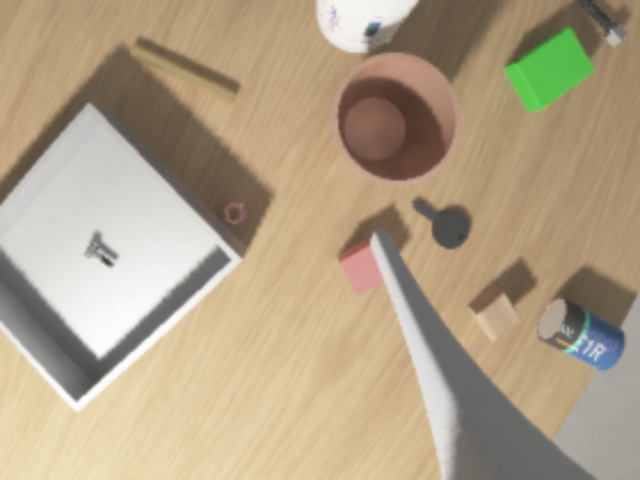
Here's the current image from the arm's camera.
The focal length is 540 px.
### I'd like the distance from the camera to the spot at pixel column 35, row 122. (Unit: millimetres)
338

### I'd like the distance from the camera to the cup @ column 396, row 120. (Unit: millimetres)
343

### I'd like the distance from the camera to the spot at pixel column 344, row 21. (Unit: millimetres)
274

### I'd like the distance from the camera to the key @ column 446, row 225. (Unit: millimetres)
355

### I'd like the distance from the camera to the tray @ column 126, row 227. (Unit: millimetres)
348

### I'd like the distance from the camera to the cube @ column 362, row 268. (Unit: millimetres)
336

